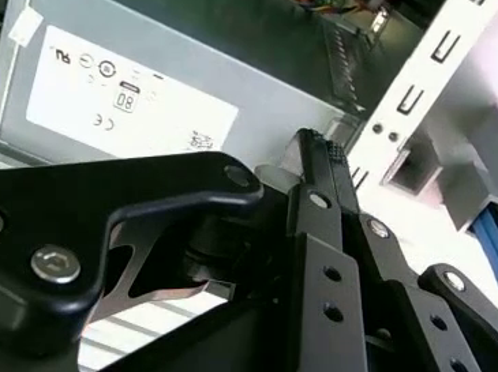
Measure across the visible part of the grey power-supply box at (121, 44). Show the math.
Actual size ≈ 15.5 cm
Opposite edges: (0, 42), (331, 48)
Apparent size = sqrt((331 - 0)^2 + (48 - 42)^2) = 331 px
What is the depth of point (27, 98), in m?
0.216
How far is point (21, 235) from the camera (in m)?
0.077
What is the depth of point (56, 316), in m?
0.070
